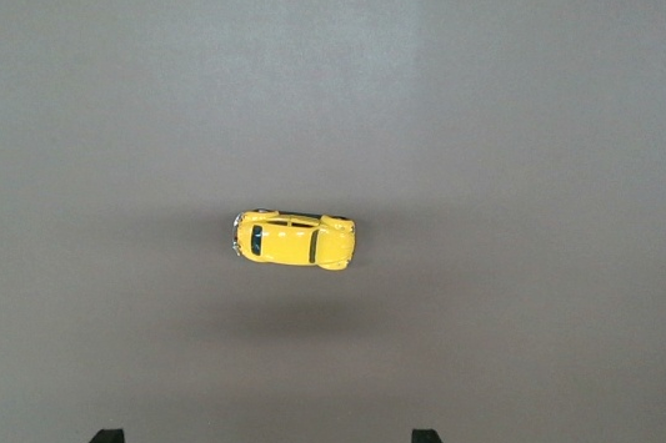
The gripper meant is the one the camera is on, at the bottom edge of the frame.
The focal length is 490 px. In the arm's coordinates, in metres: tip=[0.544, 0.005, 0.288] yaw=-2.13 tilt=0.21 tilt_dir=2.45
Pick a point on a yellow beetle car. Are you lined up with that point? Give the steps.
Yellow beetle car: at (268, 236)
Spot straight below the gripper: (297, 239)
Gap right in the picture ≈ -0.025 m
Gap up in the picture ≈ 0.002 m
Picture right, in the arm's axes = (cos(yaw), sin(yaw)) = (cos(-2.13), sin(-2.13)) = (-0.531, -0.848)
Picture up, in the arm's axes = (-sin(yaw), cos(yaw)) = (0.848, -0.531)
Move = gap right × picture right + gap up × picture up = -0.025 × (-0.531, -0.848) + 0.002 × (0.848, -0.531) = (0.015, 0.020) m
Goal = tip + move = (0.544, 0.005) + (0.015, 0.020) = (0.559, 0.025) m
Length of the move = √(0.015² + 0.020²) = 0.025 m
Lined up (within 0.02 m)? 0.025 ≥ 0.02, so no
